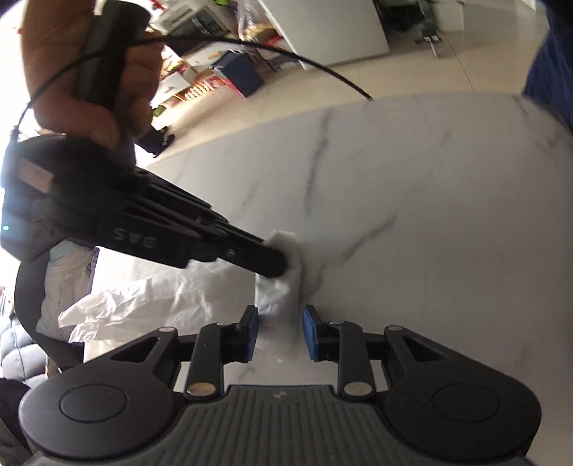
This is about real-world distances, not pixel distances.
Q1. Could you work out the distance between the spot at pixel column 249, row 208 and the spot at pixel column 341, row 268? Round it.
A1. That's roughly 4 inches.

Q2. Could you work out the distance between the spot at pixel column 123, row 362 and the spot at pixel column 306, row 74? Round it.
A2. That's roughly 73 inches.

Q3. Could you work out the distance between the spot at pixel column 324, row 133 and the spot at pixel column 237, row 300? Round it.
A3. That's roughly 6 inches.

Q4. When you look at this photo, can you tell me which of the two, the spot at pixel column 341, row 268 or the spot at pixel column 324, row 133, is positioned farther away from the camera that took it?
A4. The spot at pixel column 324, row 133, I'd say.

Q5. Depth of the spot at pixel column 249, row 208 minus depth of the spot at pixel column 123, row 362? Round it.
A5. By about 6 inches.

